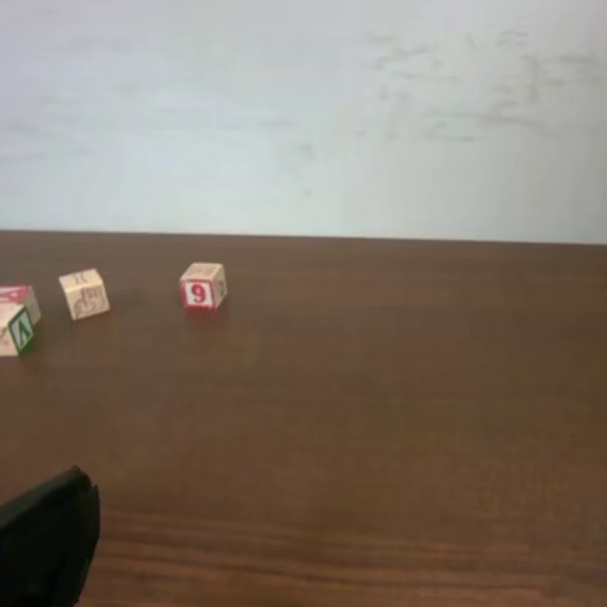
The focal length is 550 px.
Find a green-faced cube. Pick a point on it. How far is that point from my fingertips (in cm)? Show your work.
Where the fingertips would meet: at (359, 502), depth ~ 9.5 cm
Green-faced cube: at (0, 327), depth ~ 40.9 cm
Forward = object depth - fingertip depth = 40.9 - 9.5 = 31.4 cm
Right of the fingertips ~ -26.8 cm
Down from the fingertips ~ -1.4 cm
Straight-line distance = sqrt(forward**2 + right**2 + down**2) = sqrt(31.4**2 + (-26.8)**2 + (-1.4)**2) = 41.3 cm
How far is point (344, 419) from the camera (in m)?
0.367
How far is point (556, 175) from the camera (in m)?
0.587
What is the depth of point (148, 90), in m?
0.563
